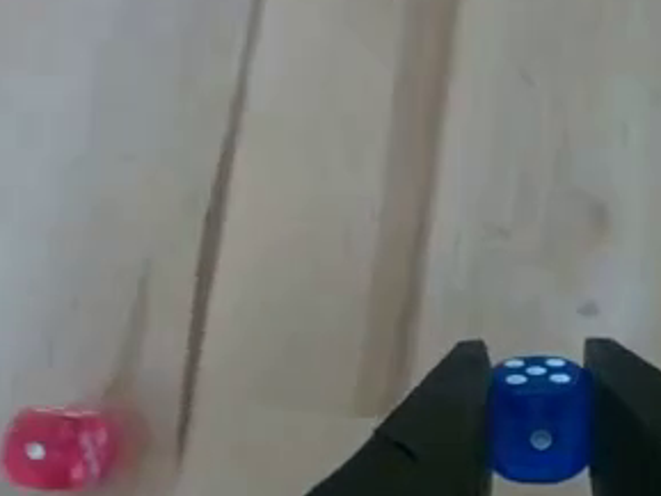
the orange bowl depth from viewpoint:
not in the image
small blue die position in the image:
(x=536, y=419)
